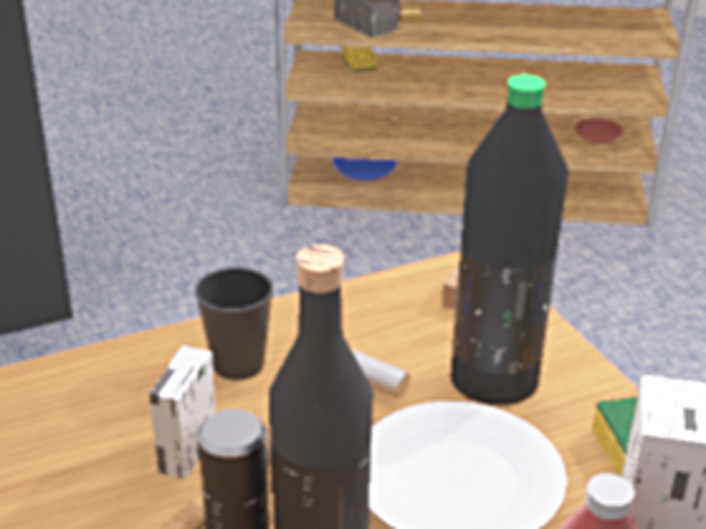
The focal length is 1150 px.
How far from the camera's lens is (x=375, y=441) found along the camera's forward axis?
1.029 meters

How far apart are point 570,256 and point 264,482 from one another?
1757mm

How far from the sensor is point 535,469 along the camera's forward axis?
1.008 m

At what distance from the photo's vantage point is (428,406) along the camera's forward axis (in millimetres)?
1069

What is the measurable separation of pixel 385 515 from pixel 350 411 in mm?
195

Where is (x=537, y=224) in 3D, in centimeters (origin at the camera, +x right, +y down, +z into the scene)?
(15.7, -3.4, 99.1)

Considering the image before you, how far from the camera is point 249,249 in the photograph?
2.550m

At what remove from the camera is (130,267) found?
2.484 meters

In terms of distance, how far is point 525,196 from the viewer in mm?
973

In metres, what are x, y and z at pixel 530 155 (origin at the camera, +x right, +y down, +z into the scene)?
(0.147, -0.090, 0.969)

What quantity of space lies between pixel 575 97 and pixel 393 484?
172.3 centimetres

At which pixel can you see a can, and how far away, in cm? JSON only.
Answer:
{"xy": [236, 489], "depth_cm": 86.1}

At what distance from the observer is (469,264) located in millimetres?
1034

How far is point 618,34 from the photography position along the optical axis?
8.254 ft

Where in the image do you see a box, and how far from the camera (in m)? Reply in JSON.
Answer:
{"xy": [684, 489], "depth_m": 0.816}
